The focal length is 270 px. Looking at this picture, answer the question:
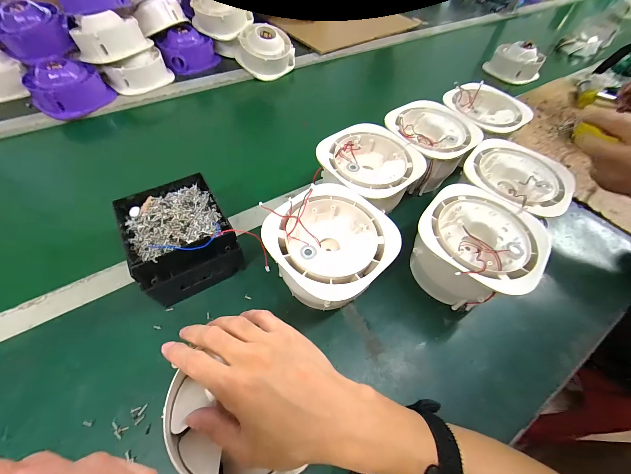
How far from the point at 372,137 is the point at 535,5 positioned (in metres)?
1.93

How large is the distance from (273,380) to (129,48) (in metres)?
0.74

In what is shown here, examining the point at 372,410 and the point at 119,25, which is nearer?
the point at 372,410

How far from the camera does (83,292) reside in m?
0.35

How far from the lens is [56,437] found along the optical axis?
266 millimetres

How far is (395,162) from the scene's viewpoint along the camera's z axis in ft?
1.31

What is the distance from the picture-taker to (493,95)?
55.6cm

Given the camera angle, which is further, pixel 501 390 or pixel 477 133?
pixel 477 133

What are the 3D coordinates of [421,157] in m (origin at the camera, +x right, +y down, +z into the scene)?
(0.157, -0.118, 0.398)

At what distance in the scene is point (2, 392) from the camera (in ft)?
0.93

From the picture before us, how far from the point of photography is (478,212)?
35.4cm

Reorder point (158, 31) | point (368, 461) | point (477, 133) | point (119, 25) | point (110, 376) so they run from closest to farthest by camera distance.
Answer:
1. point (368, 461)
2. point (110, 376)
3. point (477, 133)
4. point (119, 25)
5. point (158, 31)

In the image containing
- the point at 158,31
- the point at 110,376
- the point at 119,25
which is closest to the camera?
the point at 110,376

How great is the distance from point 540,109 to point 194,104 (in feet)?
3.22

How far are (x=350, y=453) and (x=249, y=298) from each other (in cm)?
22.2

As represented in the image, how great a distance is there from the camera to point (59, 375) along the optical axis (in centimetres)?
29.7

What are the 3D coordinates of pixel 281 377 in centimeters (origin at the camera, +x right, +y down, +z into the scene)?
(-2.4, 10.0, 19.0)

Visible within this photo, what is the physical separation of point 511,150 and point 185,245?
0.52m

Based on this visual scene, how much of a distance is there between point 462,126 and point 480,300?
0.31 metres

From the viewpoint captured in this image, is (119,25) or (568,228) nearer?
(568,228)

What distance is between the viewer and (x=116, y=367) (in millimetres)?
303

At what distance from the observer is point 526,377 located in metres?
0.33

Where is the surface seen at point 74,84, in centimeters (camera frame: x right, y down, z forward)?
(-49.3, -31.2, 54.7)
